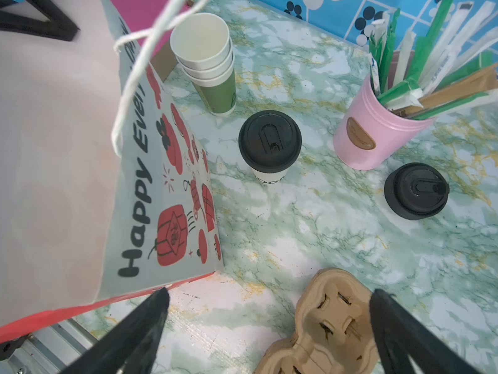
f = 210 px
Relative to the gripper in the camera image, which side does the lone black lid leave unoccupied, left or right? Left.
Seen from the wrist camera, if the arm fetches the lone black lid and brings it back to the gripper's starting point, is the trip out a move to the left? No.
